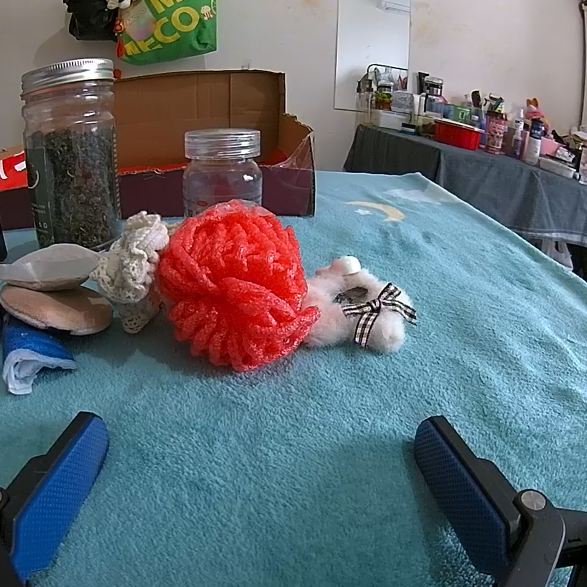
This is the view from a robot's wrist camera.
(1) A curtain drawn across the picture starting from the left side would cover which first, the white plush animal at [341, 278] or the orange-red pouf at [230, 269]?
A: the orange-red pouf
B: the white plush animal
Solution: A
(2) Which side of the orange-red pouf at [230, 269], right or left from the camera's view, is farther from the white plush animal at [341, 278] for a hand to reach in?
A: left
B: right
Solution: A
